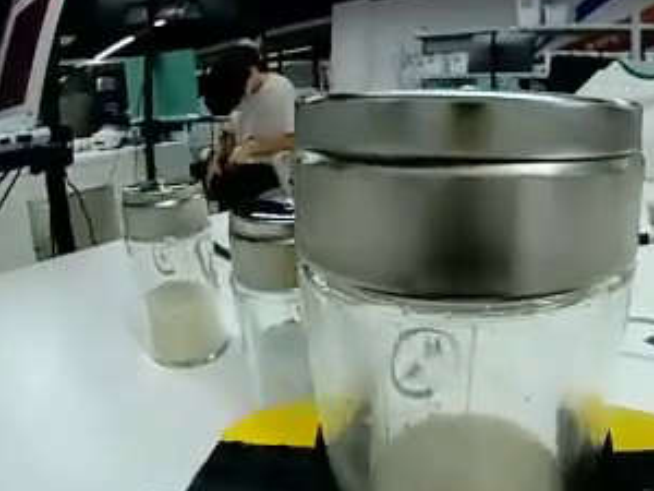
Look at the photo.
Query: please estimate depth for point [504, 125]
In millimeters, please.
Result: 47 mm
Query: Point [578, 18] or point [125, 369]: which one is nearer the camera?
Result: point [125, 369]
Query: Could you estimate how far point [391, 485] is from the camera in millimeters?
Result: 67 mm
